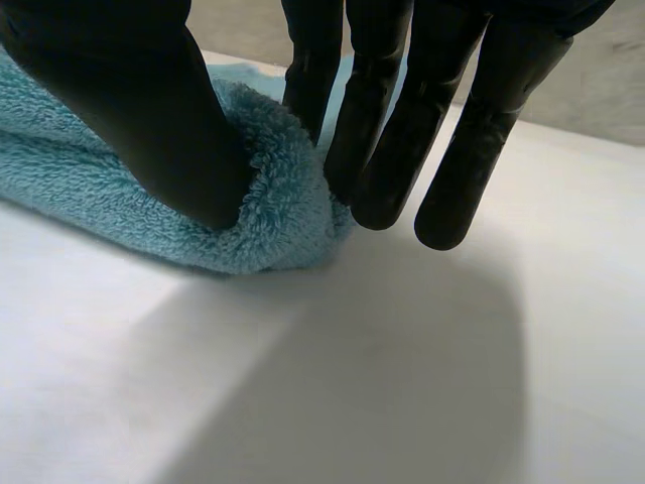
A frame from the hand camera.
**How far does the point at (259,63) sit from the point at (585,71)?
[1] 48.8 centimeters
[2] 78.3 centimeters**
[1] 48.8 centimeters

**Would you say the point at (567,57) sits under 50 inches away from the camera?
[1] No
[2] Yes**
[2] Yes

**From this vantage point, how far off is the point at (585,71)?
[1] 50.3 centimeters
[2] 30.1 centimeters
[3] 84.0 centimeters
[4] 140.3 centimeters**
[1] 50.3 centimeters

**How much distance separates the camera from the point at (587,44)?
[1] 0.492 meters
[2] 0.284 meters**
[1] 0.492 meters

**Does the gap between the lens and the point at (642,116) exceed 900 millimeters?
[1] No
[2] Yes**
[1] No

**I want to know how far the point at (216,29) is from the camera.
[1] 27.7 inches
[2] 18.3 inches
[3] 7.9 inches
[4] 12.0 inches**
[1] 27.7 inches

